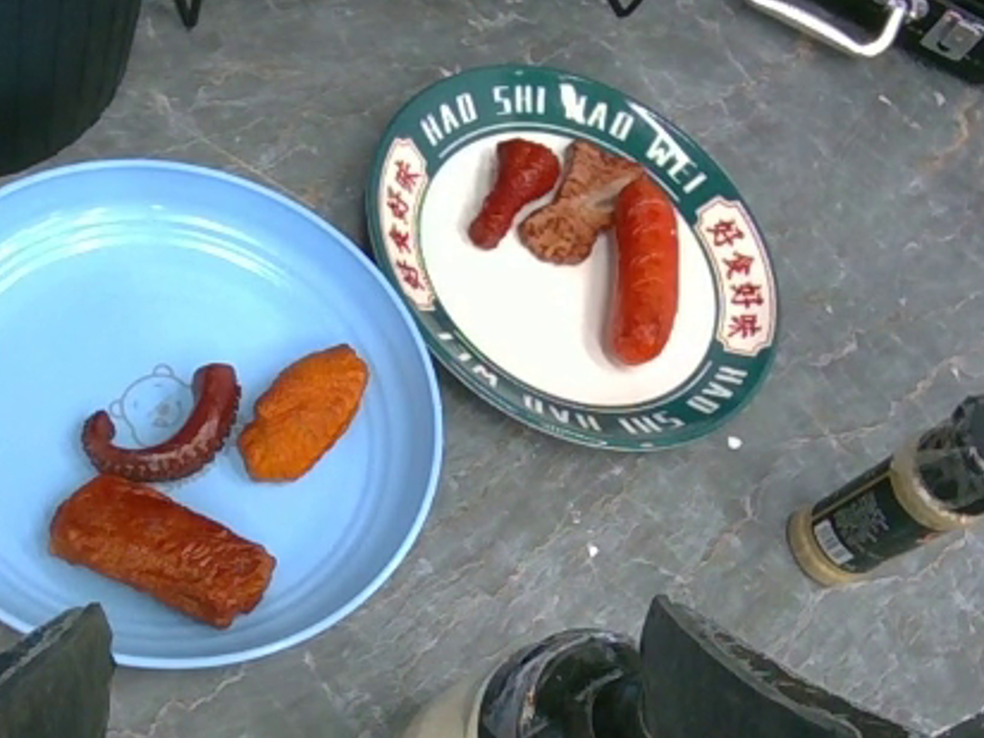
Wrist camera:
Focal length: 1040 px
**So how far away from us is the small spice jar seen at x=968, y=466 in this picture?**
14.4 inches or so.

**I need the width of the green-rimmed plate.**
Best guess: 7.8 inches.

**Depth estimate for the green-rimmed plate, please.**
17.7 inches.

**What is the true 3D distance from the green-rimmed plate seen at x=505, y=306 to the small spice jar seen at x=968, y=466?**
Somewhere around 7.5 inches.

